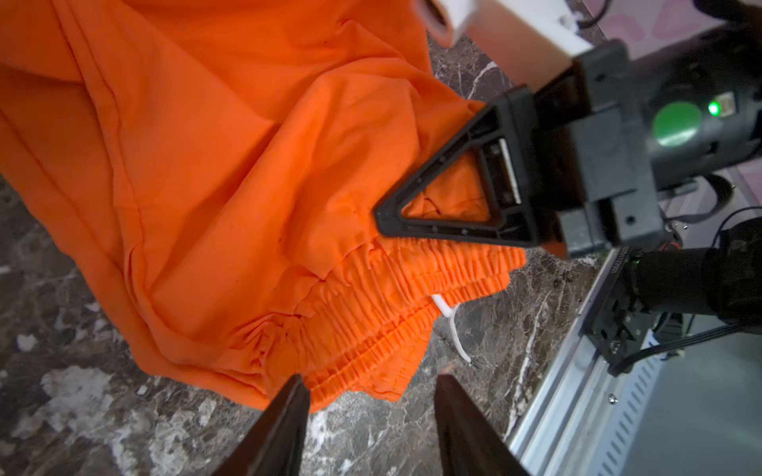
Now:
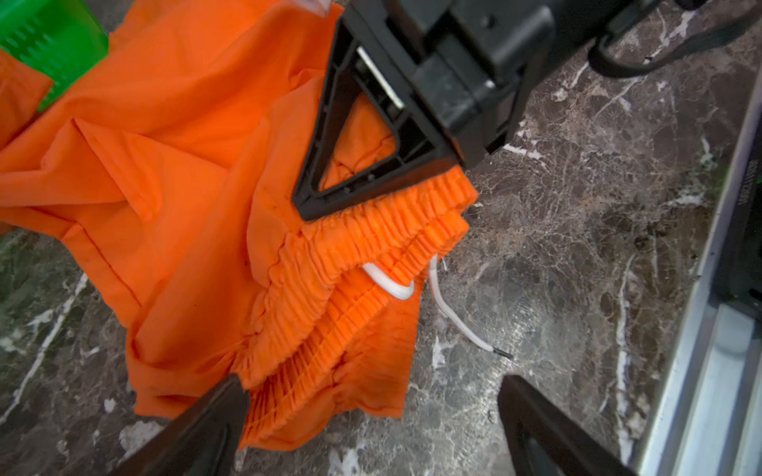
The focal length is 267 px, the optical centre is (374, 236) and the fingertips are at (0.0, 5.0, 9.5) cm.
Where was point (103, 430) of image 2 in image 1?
[14, 371]
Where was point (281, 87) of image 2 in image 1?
[323, 28]
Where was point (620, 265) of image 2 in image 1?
[541, 296]
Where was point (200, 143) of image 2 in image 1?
[202, 46]
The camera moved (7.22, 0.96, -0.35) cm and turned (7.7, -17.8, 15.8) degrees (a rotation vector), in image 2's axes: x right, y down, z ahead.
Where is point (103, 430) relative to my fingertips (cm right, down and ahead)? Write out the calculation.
Match in image 1: (14, 371)
Lens distortion: small
Without the rotation = (14, 371) rotated by (-7.7, 17.8, -15.8) degrees = (204, 443)
Disparity in x = 204 - 103 = 101 px
Pixels from centre = 204 - 374 = -170 px
Depth = (focal length · move right - pixels from centre · move ahead) / disparity = (267 · 7.22 - (-170) · (-0.35)) / 101 = (1927.74 - 59.5) / 101 = 1868.24 / 101 = 18.5 cm
Right of the camera ≈ -18.9 cm
Down from the camera ≈ 12.7 cm
From the fingertips = (right, down, depth) - fingertips = (-18.9, 12.7, 18.5) - (0.0, 5.0, 9.5) = (-18.9, 7.7, 9.0) cm
Between the fingers? no
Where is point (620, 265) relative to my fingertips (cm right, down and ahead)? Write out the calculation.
Match in image 1: (541, 296)
Lens distortion: small
Without the rotation = (541, 296) rotated by (-7.7, 17.8, -15.8) degrees = (721, 281)
Disparity in x = 721 - 620 = 101 px
Pixels from centre = 721 - 374 = 347 px
Depth = (focal length · move right - pixels from centre · move ahead) / disparity = (267 · 7.22 - 347 · (-0.35)) / 101 = (1927.74 - (-121.45)) / 101 = 2049.19 / 101 = 20.3 cm
Right of the camera = (x - centre x) · depth / focal length = (620 - 374) · 20.3 / 267 = 18.7 cm
Down from the camera = (y - centre y) · depth / focal length = (265 - 236) · 20.3 / 267 = 2.2 cm
From the fingertips = (right, down, depth) - fingertips = (18.7, 2.2, 20.3) - (0.0, 5.0, 9.5) = (18.7, -2.8, 10.8) cm
Between the fingers? no
